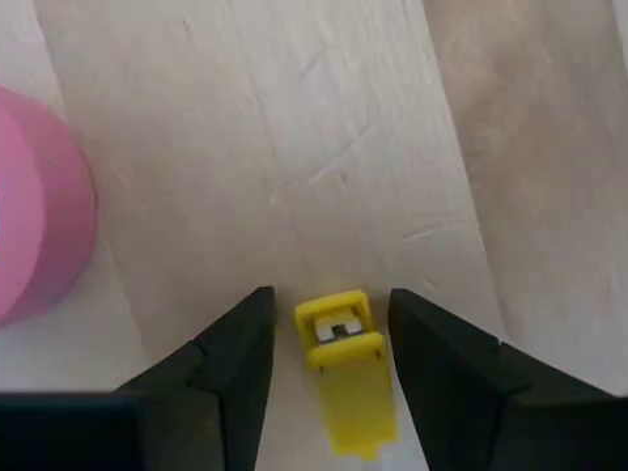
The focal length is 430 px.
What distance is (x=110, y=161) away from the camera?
10.4 cm

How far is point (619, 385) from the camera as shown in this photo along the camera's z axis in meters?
0.119

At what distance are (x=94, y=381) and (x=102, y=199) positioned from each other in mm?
47

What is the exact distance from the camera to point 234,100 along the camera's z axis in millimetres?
105

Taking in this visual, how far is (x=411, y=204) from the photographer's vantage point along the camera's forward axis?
111mm

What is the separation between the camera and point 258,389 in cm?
8.2

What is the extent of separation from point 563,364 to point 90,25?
15.1 centimetres

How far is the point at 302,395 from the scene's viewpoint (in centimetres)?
11.3

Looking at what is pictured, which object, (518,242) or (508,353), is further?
(518,242)

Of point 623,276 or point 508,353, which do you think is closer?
point 508,353

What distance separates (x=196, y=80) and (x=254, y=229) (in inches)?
1.57

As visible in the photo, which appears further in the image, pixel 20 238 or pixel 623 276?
pixel 623 276

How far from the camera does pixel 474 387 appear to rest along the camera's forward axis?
0.067 m

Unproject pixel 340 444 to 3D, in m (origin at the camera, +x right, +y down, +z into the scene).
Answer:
(0.007, 0.053, 0.108)

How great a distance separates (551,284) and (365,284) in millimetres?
50

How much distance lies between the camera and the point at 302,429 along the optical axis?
113 millimetres

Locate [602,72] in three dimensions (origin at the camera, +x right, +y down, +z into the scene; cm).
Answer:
(7.5, -4.2, 11.2)
